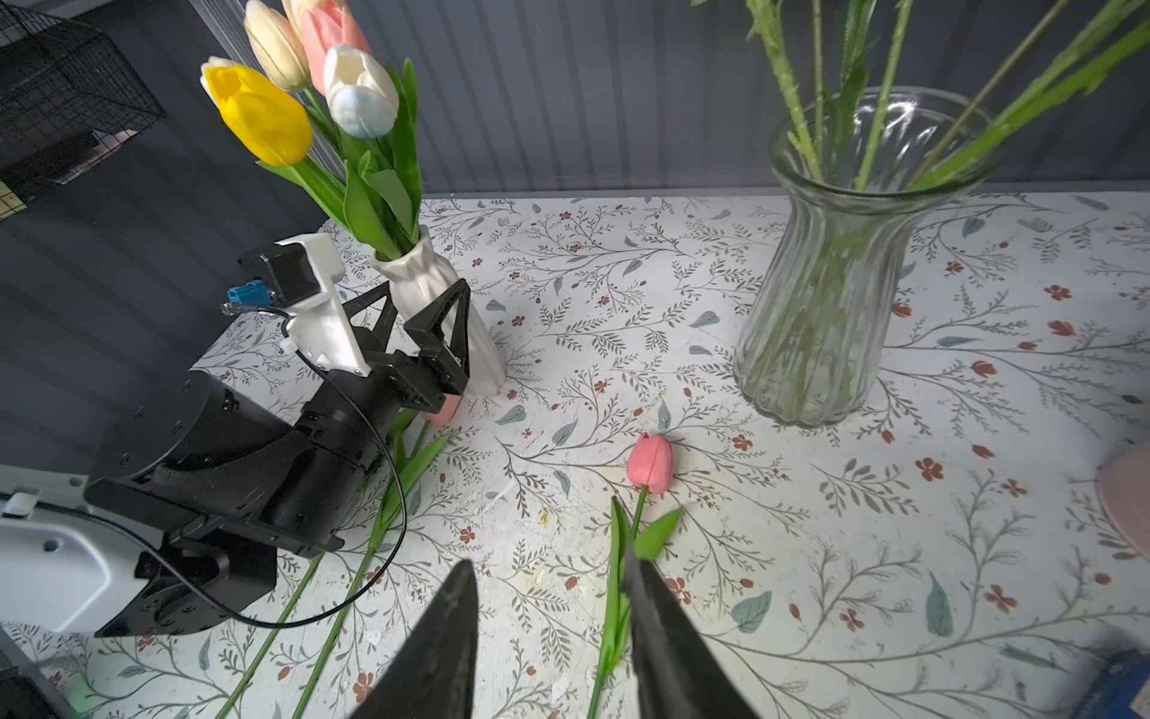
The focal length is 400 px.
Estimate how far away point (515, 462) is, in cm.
39.1
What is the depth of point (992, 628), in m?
0.245
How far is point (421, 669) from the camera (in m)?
0.064
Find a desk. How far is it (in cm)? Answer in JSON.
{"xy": [839, 561], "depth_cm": 28.2}
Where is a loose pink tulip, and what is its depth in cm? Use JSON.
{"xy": [650, 460], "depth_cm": 32.2}
